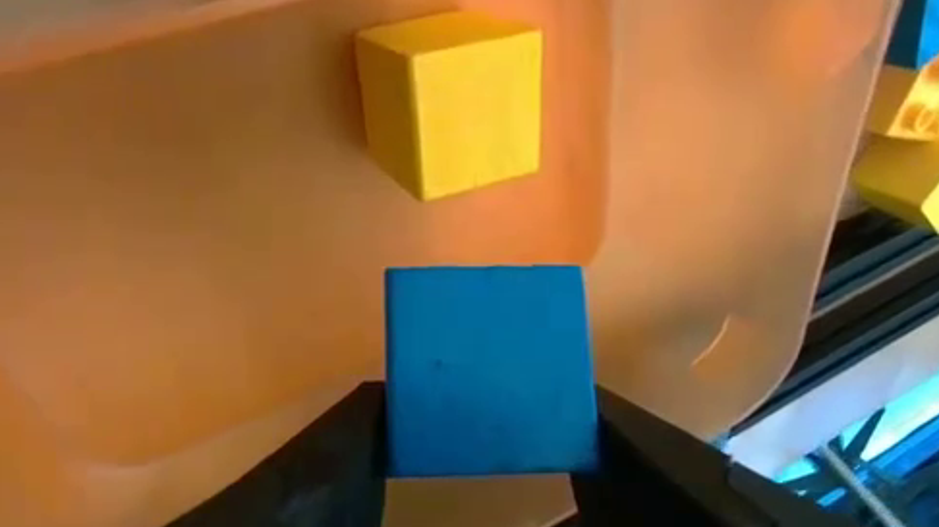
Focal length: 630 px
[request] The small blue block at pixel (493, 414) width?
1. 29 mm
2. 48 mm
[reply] 1. 29 mm
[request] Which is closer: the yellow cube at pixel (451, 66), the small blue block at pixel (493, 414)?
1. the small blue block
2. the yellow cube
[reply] 1. the small blue block
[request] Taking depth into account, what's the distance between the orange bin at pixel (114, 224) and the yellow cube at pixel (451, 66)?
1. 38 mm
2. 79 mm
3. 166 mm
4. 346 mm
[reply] 2. 79 mm
